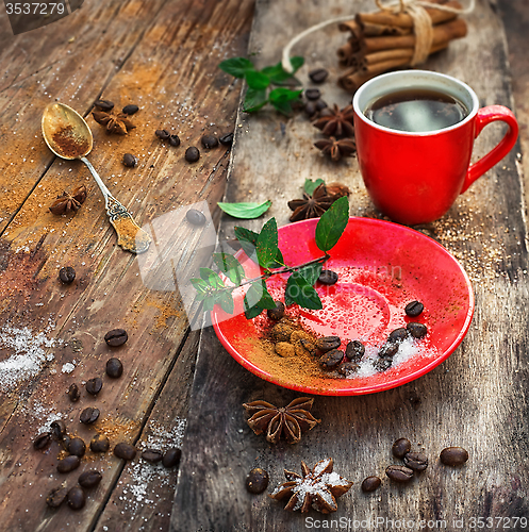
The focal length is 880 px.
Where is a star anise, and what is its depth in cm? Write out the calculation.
Pixel: (313, 488)
Edge pixels: (269, 496), (351, 482)
Size in pixels = sqrt((351 - 269)**2 + (496 - 482)**2) = 83 px
True size ~ 3.4 cm
Distance from the camera = focal length * true size / size in pixels = 880 * 3.4 / 83 = 36.0 cm
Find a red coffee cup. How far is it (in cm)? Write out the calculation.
Pixel: (423, 153)
Edge pixels: (365, 185), (501, 106)
Size in pixels = sqrt((501 - 365)**2 + (185 - 106)**2) = 157 px
True size ~ 7.8 cm
Distance from the camera = focal length * true size / size in pixels = 880 * 7.8 / 157 = 43.7 cm
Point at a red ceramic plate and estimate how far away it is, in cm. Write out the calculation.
Pixel: (359, 308)
Edge pixels: (220, 339), (469, 282)
Size in pixels = sqrt((469 - 220)**2 + (339 - 282)**2) = 255 px
True size ~ 12.0 cm
Distance from the camera = focal length * true size / size in pixels = 880 * 12.0 / 255 = 41.4 cm
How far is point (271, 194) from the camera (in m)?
0.485
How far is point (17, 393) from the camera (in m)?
0.404
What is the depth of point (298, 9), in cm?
62.2
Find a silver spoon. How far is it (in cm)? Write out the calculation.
Pixel: (79, 146)
Edge pixels: (49, 104), (142, 252)
Size in pixels = sqrt((142 - 49)**2 + (252 - 104)**2) = 175 px
True size ~ 10.1 cm
Distance from the camera = focal length * true size / size in pixels = 880 * 10.1 / 175 = 50.8 cm
